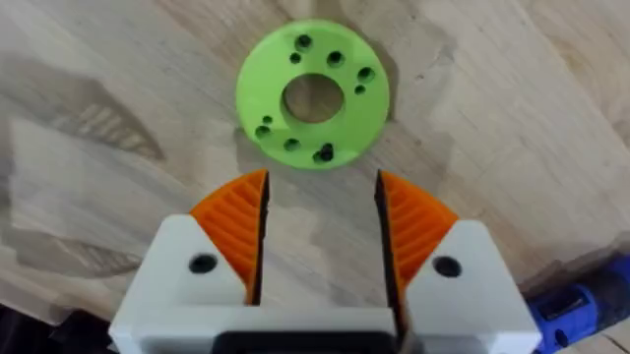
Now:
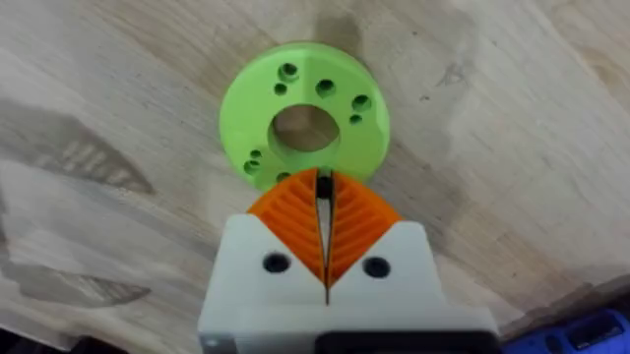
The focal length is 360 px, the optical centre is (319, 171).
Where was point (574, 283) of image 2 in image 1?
[545, 261]
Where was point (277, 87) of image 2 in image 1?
[292, 56]
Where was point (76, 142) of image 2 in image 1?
[94, 105]
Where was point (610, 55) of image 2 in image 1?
[577, 46]
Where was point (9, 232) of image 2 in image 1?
[15, 196]
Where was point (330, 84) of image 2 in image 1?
[339, 55]
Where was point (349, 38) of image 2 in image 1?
[357, 18]
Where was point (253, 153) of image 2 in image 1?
[265, 119]
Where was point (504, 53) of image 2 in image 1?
[489, 39]
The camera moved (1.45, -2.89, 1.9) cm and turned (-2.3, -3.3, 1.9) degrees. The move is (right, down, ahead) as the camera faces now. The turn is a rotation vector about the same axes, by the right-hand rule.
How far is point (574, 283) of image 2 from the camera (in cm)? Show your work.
Match in image 1: (545, 261)
Lens distortion: small
Without the rotation = (545, 261) rotated by (2.3, 3.3, -1.9) degrees = (576, 241)
Parallax in y = 241 - 283 = -42 px
Pixels from centre = 241 - 171 = 70 px
Depth = (focal length * move down - pixels from centre * move ahead) / parallax = (360 * (-2.89) - 70 * 1.9) / (-42) = (-1040.4 - 133) / (-42) = -1173.4 / (-42) = 27.9 cm
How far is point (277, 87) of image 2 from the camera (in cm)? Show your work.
Match in image 1: (292, 56)
Lens distortion: small
Without the rotation = (292, 56) rotated by (2.3, 3.3, -1.9) degrees = (308, 41)
Parallax in y = 41 - 87 = -46 px
Pixels from centre = 41 - 171 = -130 px
Depth = (focal length * move down - pixels from centre * move ahead) / parallax = (360 * (-2.89) - (-130) * 1.9) / (-46) = (-1040.4 - (-247)) / (-46) = -793.4 / (-46) = 17.2 cm
